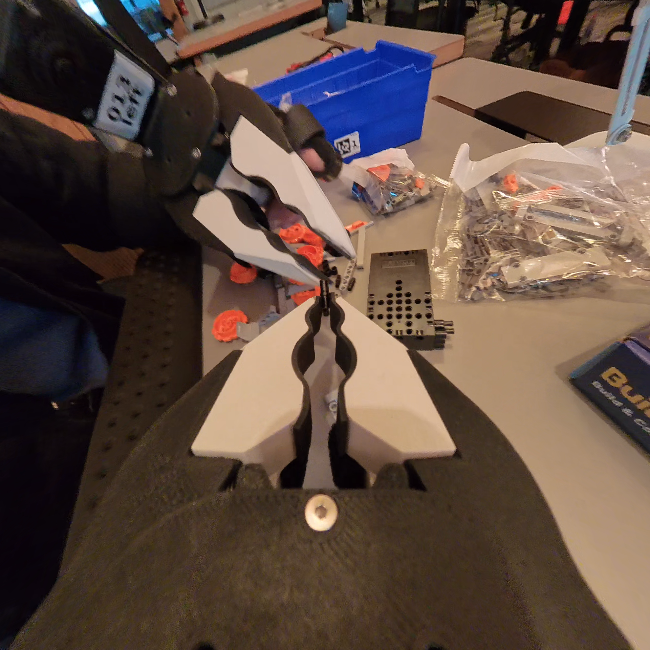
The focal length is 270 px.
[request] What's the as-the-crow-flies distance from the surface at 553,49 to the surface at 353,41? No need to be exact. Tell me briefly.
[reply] About 215 cm apart.
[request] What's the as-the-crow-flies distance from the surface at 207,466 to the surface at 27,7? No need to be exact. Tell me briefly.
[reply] About 18 cm apart.
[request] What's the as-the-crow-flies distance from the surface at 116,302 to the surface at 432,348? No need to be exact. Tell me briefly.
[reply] About 40 cm apart.
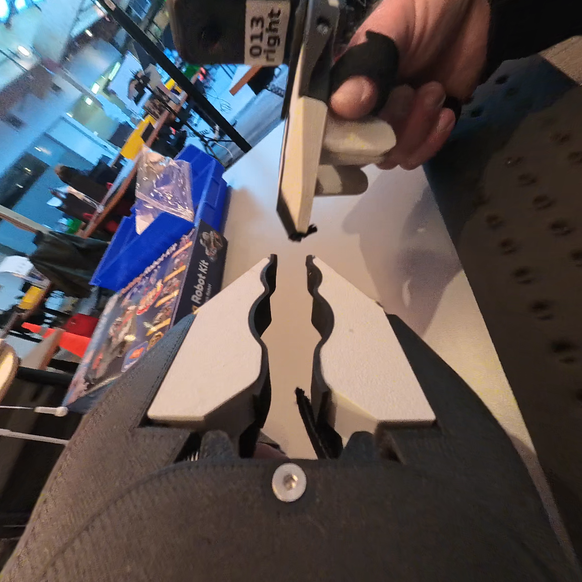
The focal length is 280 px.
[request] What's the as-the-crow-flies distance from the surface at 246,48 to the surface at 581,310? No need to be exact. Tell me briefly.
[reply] About 25 cm apart.
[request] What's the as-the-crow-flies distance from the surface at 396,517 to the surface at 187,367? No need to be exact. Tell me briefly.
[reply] About 6 cm apart.
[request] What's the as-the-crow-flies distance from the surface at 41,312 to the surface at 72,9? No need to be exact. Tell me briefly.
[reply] About 520 cm apart.
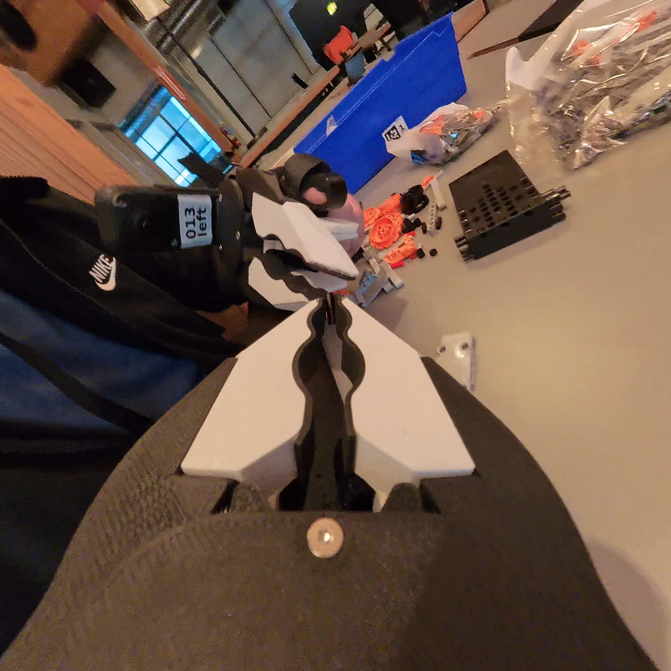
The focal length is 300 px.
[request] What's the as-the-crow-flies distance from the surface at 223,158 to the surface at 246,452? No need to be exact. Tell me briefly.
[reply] About 551 cm apart.
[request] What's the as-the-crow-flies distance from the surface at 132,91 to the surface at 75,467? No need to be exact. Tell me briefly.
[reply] About 658 cm apart.
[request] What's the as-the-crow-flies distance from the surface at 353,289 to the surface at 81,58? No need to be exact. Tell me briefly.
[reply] About 643 cm apart.
